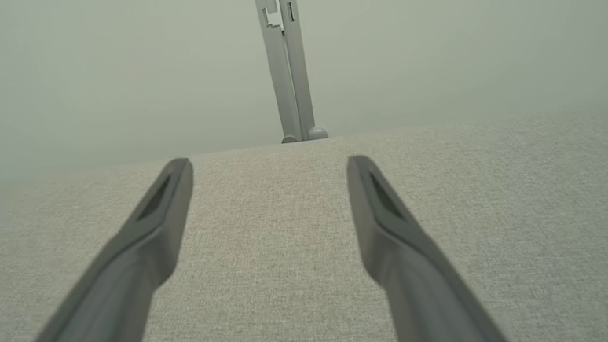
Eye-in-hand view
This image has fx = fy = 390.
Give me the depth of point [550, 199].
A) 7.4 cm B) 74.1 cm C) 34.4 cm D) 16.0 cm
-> C
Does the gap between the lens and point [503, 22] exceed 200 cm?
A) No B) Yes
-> A
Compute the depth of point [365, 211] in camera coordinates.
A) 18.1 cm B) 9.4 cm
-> B
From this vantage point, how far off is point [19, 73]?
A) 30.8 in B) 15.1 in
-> A
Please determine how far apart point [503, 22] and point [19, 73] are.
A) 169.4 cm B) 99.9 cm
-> B
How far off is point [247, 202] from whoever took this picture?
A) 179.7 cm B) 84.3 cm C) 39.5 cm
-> C
